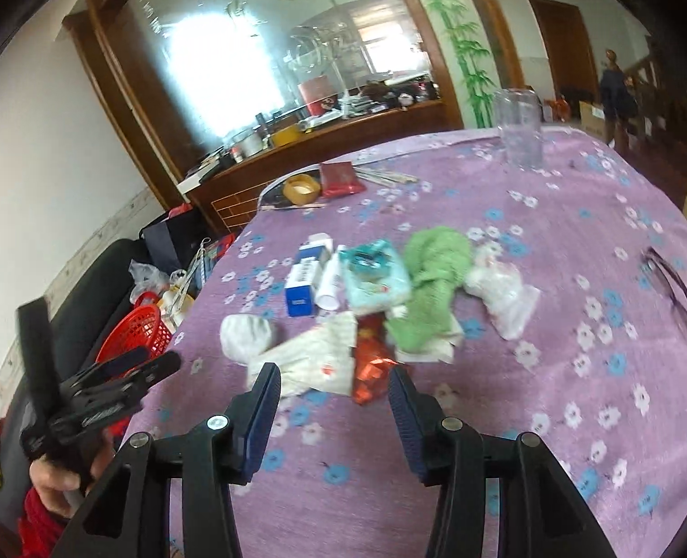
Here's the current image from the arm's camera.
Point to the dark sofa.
114,280
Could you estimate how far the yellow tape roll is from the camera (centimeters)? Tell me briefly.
Roughly 54.1 centimetres from the viewpoint.
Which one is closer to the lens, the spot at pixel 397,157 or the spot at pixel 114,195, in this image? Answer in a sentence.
It's the spot at pixel 397,157.
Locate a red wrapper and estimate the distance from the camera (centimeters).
369,370, 20.2 centimetres
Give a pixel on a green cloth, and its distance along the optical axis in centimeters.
432,285, 21.1 centimetres
